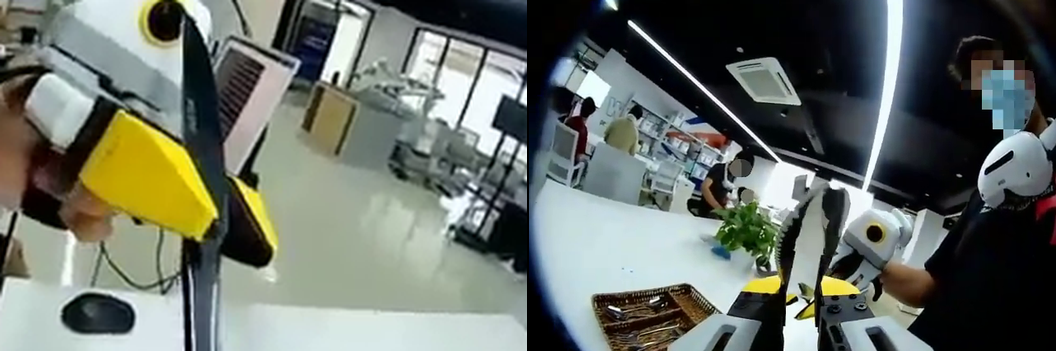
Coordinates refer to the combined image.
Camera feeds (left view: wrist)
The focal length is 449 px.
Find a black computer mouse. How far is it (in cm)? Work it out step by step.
Location: (99, 311)
Edge pixels: (62, 313), (134, 313)
Apparent span = 134 - 62 = 72 px
Actual span ~ 10.2 cm
Depth = focal length * actual span / apparent span = 449 * 10.2 / 72 = 63.6 cm
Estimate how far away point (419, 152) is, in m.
5.71
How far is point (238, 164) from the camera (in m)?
0.66
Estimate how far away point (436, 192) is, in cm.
543.3
